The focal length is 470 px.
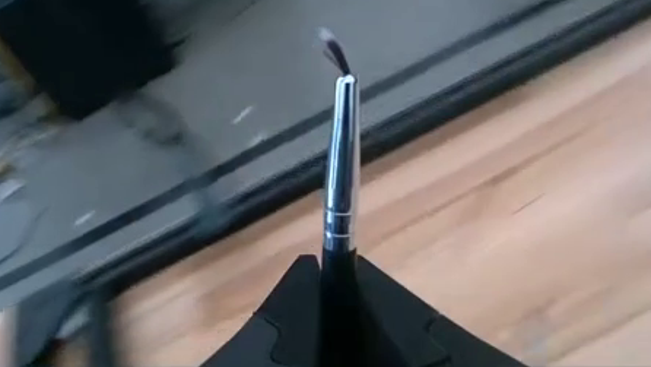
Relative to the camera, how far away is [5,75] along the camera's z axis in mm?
2327

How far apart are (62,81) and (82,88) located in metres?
0.09

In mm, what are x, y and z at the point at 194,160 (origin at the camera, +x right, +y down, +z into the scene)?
(-491, -87, 1746)

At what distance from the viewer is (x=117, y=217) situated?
1.67 meters

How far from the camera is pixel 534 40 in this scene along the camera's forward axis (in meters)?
0.39

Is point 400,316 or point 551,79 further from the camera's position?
point 551,79

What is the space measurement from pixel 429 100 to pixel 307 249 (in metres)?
0.15

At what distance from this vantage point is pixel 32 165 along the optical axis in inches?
79.06

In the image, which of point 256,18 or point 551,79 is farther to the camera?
point 256,18

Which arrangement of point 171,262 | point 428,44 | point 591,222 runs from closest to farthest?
point 591,222 < point 171,262 < point 428,44

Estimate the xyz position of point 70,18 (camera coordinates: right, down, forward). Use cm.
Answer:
(-101.8, -65.9, 182.8)

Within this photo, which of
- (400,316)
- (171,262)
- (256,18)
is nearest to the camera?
(400,316)

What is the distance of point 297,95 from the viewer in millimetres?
1830

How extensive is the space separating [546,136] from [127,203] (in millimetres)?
1618

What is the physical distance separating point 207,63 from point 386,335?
7.266 ft

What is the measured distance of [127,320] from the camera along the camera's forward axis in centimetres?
33.0

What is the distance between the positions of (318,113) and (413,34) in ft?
1.67

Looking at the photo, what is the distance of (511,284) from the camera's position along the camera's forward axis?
280 millimetres

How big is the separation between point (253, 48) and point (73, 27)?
0.74 metres

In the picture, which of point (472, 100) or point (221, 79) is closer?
point (472, 100)

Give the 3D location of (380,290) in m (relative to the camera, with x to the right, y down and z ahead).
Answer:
(0.010, 0.019, 0.086)

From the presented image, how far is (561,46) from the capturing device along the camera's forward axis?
0.38 meters

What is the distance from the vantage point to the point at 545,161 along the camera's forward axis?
1.076ft
